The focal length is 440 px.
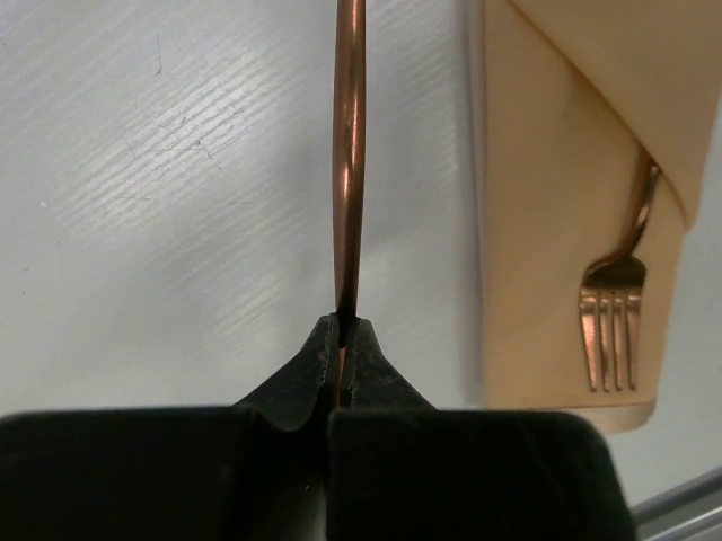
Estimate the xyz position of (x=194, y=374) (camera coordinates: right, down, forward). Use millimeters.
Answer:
(-79, 45, 204)

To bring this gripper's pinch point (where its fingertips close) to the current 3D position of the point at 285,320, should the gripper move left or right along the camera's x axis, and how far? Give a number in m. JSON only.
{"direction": "left", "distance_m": 0.029}

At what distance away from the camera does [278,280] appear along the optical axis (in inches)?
7.37

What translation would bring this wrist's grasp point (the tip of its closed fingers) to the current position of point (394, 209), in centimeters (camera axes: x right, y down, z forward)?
(1.8, -4.3, 2.8)

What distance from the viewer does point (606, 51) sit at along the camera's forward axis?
145mm

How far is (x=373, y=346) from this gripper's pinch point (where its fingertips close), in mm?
38

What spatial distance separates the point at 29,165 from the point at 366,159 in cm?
12.2

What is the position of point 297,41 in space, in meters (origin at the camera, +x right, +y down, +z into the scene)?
(-0.023, -0.080, 0.149)

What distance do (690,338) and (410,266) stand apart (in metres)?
0.153

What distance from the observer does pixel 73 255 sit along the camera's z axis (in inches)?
6.87

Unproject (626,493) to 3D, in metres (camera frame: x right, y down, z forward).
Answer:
(0.163, 0.134, 0.270)

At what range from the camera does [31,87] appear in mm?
148

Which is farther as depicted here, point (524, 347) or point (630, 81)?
point (524, 347)

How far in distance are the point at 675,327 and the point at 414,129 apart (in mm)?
166

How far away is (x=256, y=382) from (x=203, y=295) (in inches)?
1.99

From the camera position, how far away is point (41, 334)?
18.8 cm

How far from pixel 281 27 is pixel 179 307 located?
0.385ft

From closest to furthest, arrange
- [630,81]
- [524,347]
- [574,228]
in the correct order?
[630,81] → [574,228] → [524,347]

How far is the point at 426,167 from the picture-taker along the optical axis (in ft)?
0.562

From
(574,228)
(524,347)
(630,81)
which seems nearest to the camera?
(630,81)

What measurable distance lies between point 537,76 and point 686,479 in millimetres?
268

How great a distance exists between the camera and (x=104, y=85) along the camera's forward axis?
14.9cm

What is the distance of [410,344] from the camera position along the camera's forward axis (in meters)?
0.207

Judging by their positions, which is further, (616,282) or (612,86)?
(616,282)

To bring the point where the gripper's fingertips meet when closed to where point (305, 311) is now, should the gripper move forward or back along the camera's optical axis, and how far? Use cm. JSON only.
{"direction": "forward", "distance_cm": 4.6}

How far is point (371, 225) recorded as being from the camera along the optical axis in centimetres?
18.0
